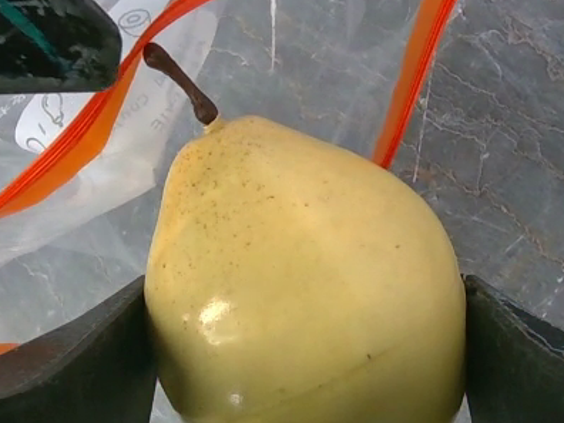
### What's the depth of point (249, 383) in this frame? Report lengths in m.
0.103

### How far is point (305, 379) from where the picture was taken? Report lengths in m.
0.101

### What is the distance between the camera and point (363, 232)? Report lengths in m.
0.107

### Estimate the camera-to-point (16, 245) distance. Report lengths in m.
0.310

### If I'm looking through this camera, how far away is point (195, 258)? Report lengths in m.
0.110

